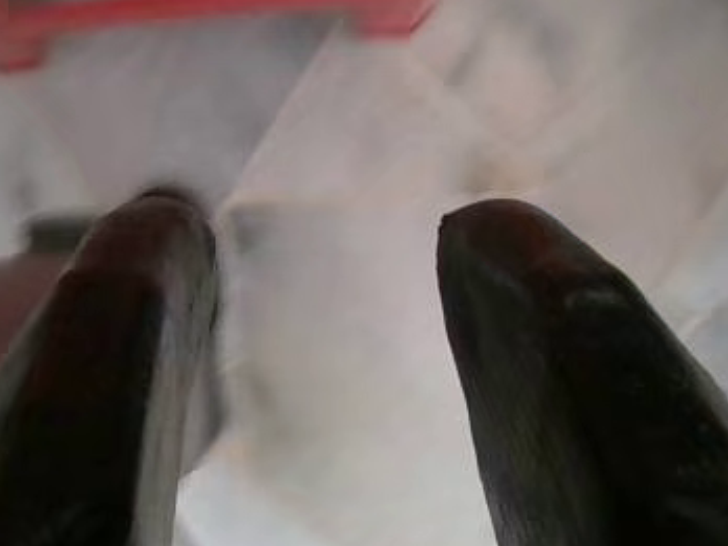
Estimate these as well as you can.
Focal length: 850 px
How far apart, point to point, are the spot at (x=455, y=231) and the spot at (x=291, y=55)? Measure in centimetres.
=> 53.0 cm.
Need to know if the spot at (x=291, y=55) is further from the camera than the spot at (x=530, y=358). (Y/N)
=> Y.
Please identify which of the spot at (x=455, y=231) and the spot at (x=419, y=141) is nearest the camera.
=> The spot at (x=455, y=231).
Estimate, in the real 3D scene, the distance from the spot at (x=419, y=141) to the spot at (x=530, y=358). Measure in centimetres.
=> 56.3 cm.
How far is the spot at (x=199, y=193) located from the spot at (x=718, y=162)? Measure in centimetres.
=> 39.1 cm.
